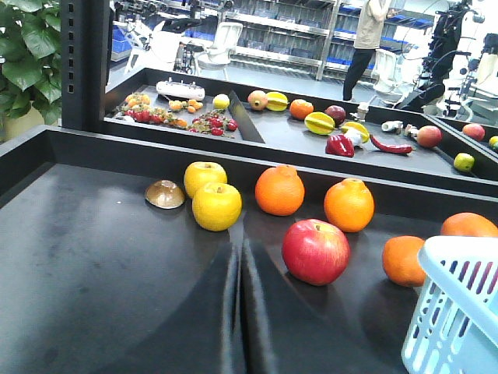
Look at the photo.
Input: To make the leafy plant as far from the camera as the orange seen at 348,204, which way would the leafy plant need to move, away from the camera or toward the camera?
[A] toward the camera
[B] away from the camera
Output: [A] toward the camera
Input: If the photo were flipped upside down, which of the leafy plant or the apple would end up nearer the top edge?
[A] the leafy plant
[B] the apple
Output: [B] the apple
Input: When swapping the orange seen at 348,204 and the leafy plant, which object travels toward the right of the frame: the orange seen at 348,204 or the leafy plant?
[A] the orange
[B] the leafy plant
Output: [B] the leafy plant
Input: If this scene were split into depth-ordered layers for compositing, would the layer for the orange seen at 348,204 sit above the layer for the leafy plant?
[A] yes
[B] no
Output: [A] yes
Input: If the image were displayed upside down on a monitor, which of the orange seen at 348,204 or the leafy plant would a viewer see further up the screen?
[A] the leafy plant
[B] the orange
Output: [B] the orange
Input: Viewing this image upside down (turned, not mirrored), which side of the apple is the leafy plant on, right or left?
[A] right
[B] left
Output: [A] right
